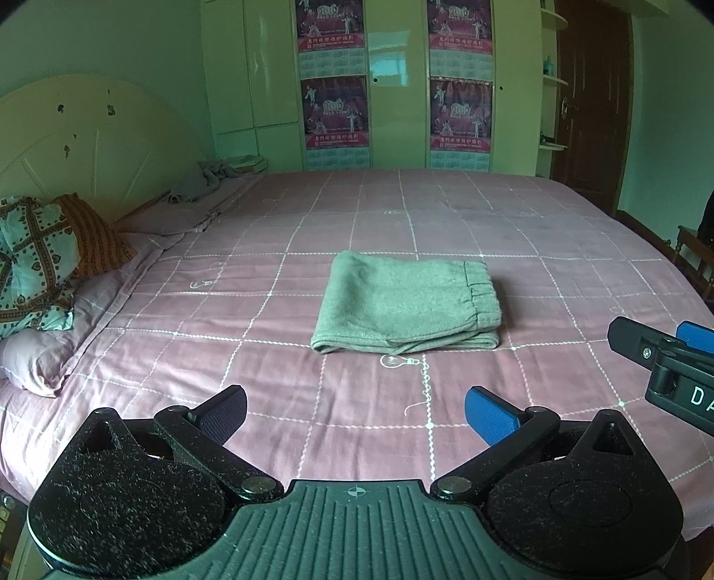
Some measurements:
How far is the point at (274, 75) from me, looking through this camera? About 1.633 meters.
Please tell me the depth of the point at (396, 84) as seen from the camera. About 1.663 meters.
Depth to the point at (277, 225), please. About 0.974 meters.
